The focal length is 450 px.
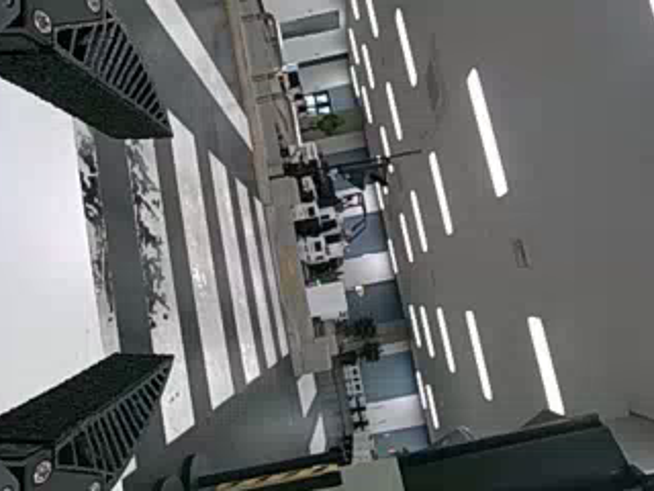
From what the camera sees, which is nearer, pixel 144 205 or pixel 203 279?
pixel 144 205

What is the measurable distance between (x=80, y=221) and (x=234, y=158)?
189.78 inches

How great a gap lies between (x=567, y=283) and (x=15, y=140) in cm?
352.5

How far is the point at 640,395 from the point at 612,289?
2.119 feet

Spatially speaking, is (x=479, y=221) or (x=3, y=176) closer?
(x=3, y=176)

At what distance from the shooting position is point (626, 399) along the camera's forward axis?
9.224ft

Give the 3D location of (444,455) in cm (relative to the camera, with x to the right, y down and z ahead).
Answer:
(40.2, 71.9, 151.6)

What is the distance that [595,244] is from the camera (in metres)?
2.83

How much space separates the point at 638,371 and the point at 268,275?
4319mm

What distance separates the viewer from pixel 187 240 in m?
3.24

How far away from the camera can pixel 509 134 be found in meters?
3.82

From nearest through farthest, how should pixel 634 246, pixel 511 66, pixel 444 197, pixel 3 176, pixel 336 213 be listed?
pixel 3 176 → pixel 634 246 → pixel 511 66 → pixel 444 197 → pixel 336 213

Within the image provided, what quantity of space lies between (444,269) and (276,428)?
159.91 inches

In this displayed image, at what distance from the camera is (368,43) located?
407.06 inches

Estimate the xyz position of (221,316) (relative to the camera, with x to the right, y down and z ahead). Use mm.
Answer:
(-871, 584, 3675)

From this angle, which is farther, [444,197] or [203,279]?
[444,197]

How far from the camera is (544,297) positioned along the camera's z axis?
3757 millimetres

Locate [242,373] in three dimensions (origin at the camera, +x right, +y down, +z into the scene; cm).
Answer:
(-74.8, 112.7, 391.3)

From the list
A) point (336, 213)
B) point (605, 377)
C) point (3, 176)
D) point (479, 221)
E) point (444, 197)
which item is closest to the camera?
point (3, 176)

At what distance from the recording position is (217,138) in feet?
15.64

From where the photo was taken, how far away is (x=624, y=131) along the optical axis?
7.680 ft

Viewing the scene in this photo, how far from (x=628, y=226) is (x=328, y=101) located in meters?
13.10

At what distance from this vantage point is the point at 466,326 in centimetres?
662.9
